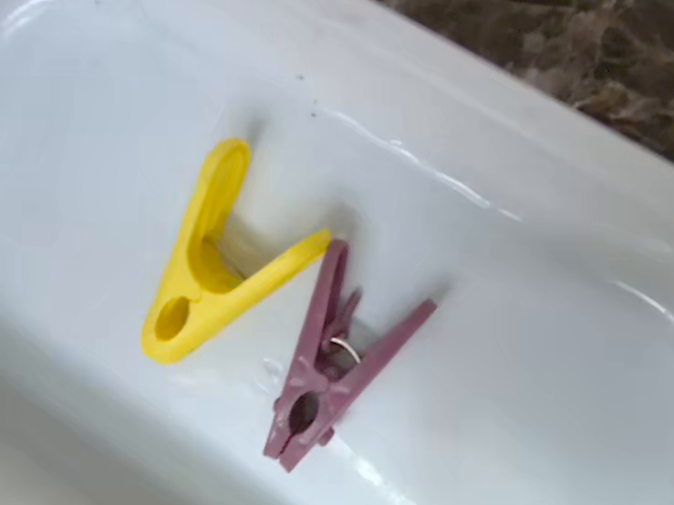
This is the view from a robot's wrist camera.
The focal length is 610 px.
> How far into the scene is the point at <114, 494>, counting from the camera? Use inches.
7.2 in
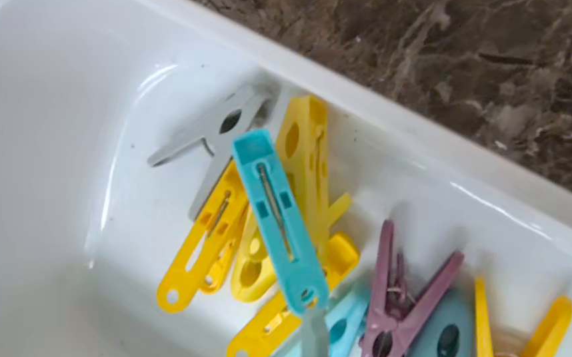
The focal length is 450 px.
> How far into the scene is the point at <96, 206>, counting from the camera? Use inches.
8.1 in
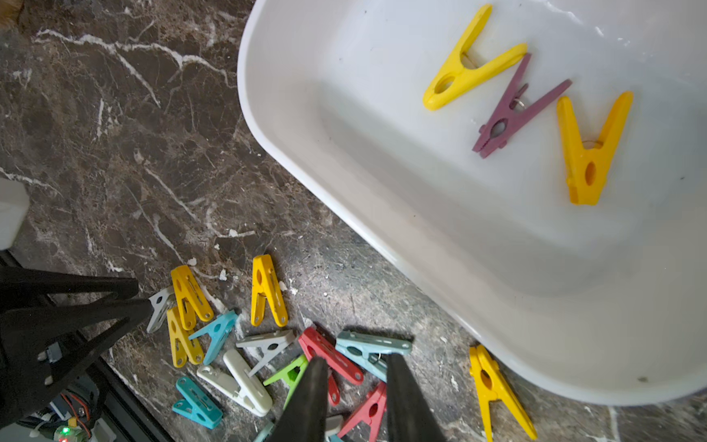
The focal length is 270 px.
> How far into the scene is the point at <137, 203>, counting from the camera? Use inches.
11.3 in
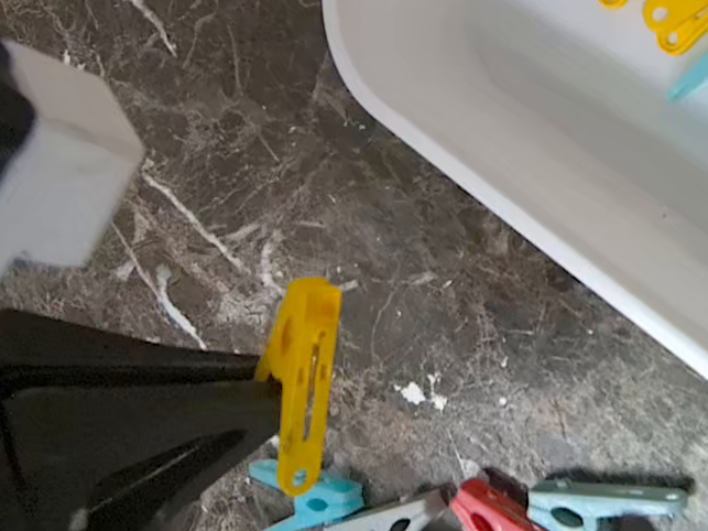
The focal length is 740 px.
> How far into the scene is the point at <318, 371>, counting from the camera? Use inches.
9.2 in
